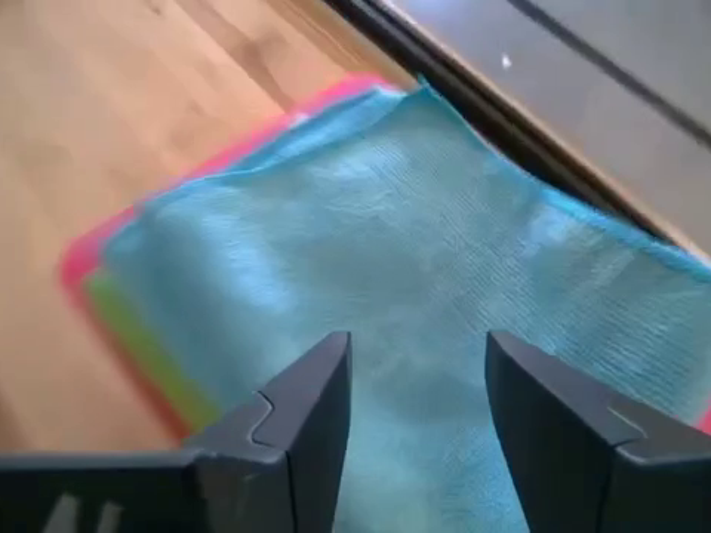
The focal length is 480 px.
Pixel (37, 401) further away than pixel (215, 48)? Return JSON.
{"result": false}
Does pixel (639, 437) lie farther from the camera than pixel (699, 59)? Return JSON.
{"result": false}
Find which of pixel (94, 221) and pixel (255, 25) lies farther from the camera. Return JSON.
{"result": "pixel (255, 25)"}
Estimate how far pixel (37, 401) lies from pixel (639, 437) in the physical scene. [millimetres] Return JSON.
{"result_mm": 271}
Give me the range from the camera to pixel (129, 128). [millimetres] Return JSON.
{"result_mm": 323}
Pixel (699, 59) and pixel (255, 25): distance? [millimetres] Return JSON.
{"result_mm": 1884}
Give the 3D distance separating pixel (129, 128) and pixel (94, 221). [millimetres] Return JSON.
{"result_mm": 73}
